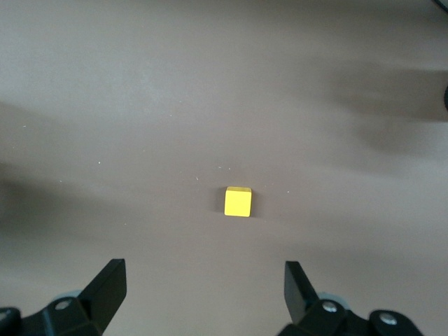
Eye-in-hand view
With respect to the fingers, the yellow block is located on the right.
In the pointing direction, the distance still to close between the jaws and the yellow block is 35.2 centimeters.
